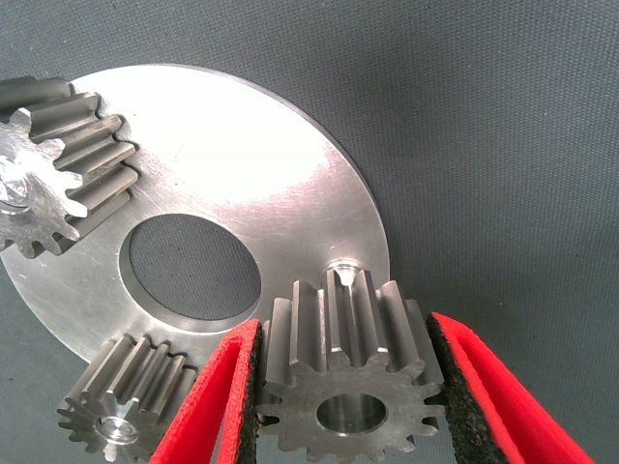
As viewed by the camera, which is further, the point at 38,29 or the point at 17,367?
the point at 17,367

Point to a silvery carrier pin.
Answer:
(340,275)

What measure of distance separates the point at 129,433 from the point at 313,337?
0.10 m

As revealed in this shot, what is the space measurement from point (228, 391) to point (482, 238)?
92mm

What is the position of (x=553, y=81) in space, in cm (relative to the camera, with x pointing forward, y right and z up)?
(9.9, 6.5, 4.2)

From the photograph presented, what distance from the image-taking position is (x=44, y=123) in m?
0.08

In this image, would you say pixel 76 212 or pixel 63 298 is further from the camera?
pixel 63 298

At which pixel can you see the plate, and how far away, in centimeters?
[280,183], 11.2 centimeters

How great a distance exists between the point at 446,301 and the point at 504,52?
0.08m

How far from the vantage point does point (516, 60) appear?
9.8 cm

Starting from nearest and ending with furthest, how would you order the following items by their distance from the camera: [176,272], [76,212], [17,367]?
[76,212] → [176,272] → [17,367]

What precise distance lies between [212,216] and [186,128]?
2.8 cm

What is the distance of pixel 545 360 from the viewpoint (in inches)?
5.75

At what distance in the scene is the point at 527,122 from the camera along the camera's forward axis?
10.5 centimetres

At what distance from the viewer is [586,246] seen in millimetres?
122

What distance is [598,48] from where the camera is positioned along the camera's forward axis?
9.5 centimetres

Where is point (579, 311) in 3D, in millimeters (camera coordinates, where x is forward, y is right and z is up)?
(134, 97, -27)

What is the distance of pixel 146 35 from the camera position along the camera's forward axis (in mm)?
101

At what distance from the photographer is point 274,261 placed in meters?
0.12
